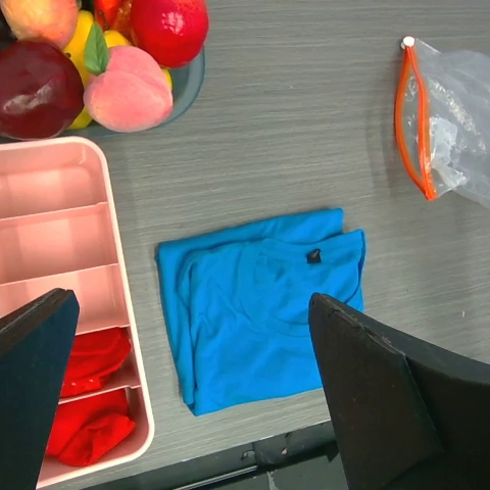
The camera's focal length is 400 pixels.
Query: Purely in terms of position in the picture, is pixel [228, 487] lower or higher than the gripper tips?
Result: lower
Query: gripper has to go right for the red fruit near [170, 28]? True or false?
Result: false
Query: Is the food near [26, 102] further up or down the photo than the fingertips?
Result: up
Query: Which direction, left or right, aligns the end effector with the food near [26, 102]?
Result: left
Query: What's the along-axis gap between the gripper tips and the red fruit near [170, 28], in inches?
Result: 11.4
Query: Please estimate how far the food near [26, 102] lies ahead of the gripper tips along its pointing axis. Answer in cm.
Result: 21.2
